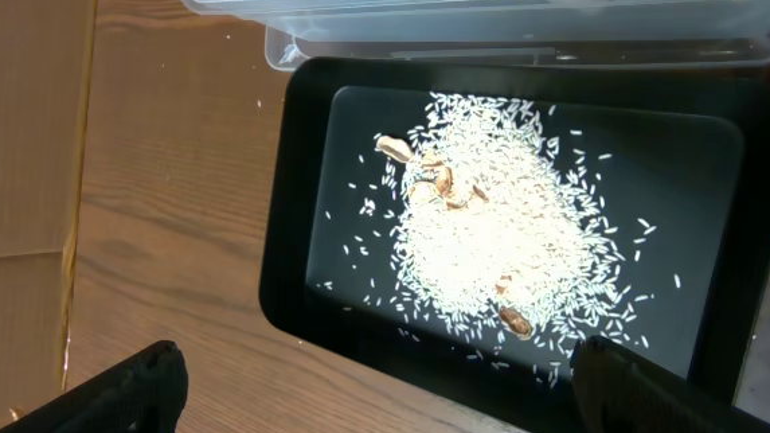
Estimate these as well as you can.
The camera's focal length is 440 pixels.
fingertips → the black tray at (704, 132): 9 in
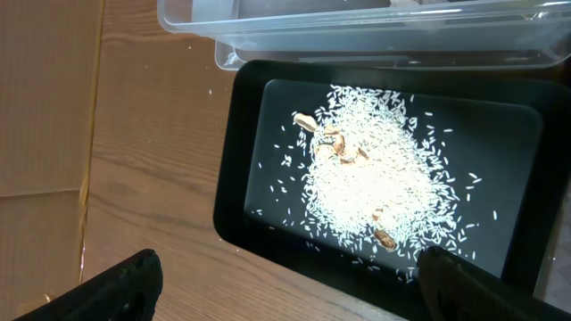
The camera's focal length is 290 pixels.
fingertips → the black tray at (510, 114): 9 in
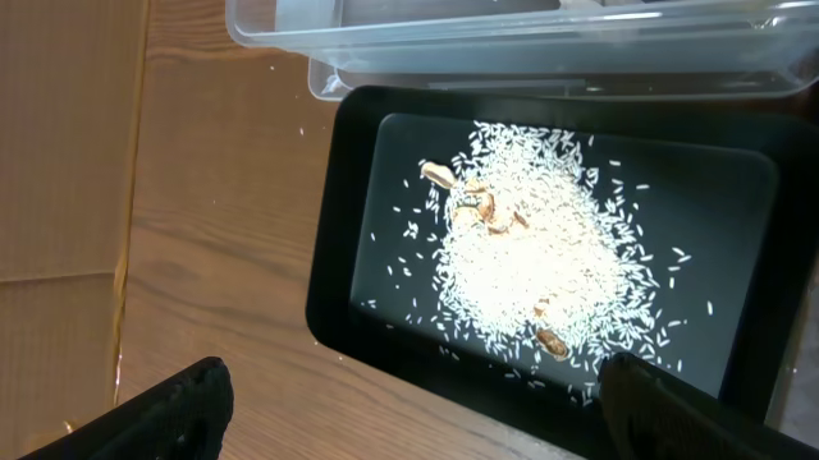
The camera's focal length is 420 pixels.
fingertips → the black tray at (730, 164): 9 in
